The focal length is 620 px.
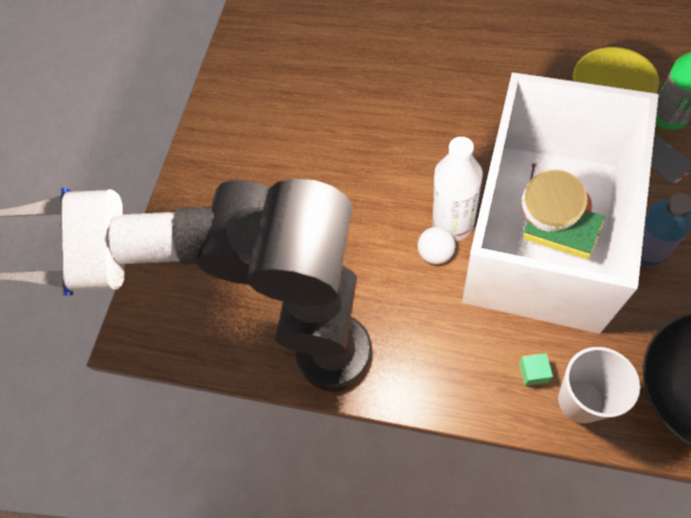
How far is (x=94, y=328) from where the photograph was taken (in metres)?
1.849

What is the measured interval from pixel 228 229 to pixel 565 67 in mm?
748

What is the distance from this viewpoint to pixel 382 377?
90.6 cm

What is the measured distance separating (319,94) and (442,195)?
384mm

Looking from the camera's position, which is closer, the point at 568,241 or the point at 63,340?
the point at 568,241

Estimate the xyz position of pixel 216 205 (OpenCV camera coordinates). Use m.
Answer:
(-0.144, -0.060, 0.697)

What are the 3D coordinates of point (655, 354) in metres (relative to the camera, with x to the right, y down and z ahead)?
(0.424, 0.130, 0.850)

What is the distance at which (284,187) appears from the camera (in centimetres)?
57.4

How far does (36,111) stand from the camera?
2.240 meters

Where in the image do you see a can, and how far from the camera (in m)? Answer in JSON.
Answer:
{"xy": [554, 200], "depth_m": 0.870}

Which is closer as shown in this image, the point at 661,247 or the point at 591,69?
the point at 661,247

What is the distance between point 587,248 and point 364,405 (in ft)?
1.264

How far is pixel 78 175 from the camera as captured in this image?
6.885 feet

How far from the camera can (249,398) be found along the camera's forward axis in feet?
3.047

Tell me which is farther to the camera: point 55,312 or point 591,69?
point 55,312

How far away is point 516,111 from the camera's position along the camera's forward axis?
96.2cm

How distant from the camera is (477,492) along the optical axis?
1549 mm

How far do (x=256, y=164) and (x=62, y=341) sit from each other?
1094 millimetres

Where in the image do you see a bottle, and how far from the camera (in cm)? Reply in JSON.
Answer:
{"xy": [457, 190], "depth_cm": 85.4}

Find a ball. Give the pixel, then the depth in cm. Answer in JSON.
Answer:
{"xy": [436, 245], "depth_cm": 92.8}
